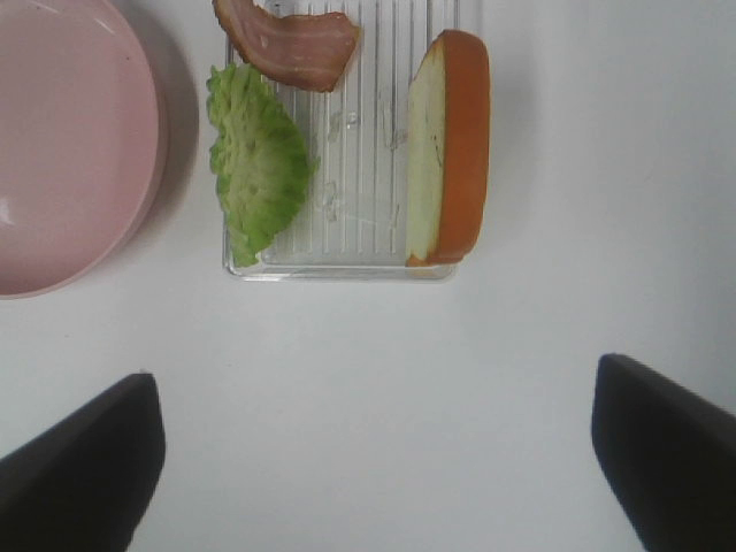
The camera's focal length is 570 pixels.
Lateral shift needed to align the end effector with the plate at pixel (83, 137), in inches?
7 in left, roughly.
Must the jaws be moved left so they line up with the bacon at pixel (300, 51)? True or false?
True
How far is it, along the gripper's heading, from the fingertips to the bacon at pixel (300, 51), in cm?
Approximately 29 cm.
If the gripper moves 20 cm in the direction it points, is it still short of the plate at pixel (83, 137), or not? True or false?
True
